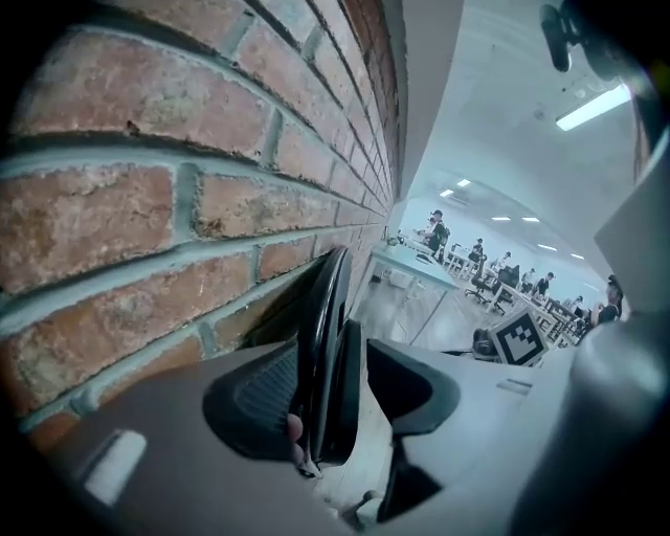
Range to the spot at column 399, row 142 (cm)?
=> Close to 63.9 cm.
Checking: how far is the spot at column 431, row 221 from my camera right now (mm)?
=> Maybe 4088 mm.
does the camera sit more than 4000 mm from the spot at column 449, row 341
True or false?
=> false
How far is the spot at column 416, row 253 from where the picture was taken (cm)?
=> 182.2 cm, roughly.
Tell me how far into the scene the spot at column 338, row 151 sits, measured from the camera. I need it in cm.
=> Somewhere near 20.1 cm.
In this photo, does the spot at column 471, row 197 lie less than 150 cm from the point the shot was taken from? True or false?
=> false
